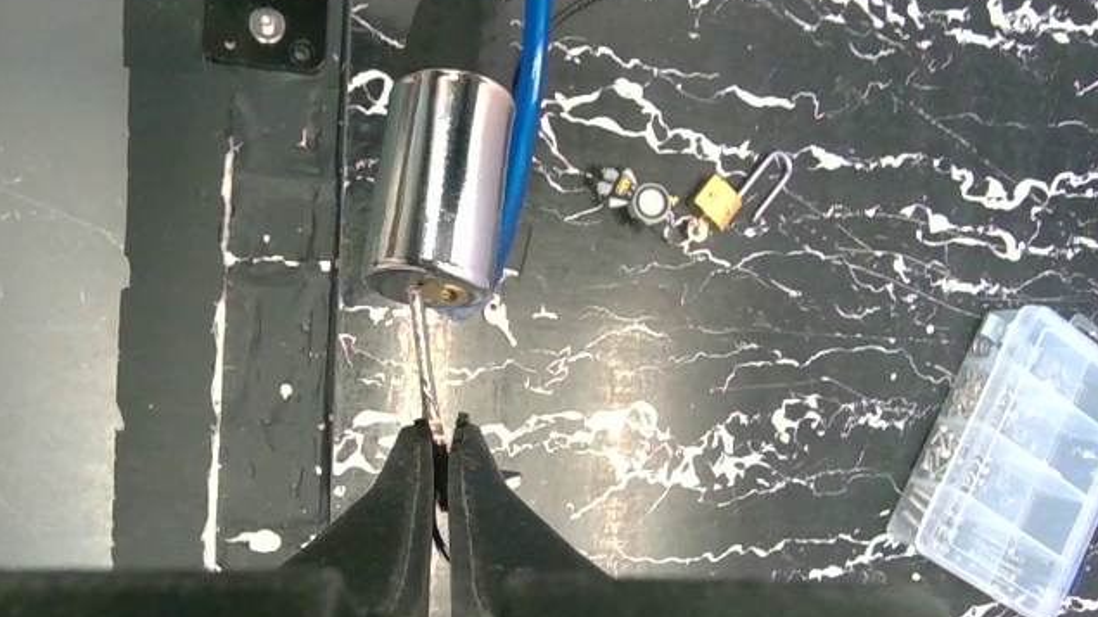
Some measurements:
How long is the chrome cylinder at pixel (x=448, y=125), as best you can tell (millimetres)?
approximately 43 millimetres
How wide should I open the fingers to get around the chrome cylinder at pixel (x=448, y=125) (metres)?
approximately 0.023 metres
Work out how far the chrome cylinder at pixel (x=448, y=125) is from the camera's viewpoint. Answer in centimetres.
approximately 13.6 centimetres
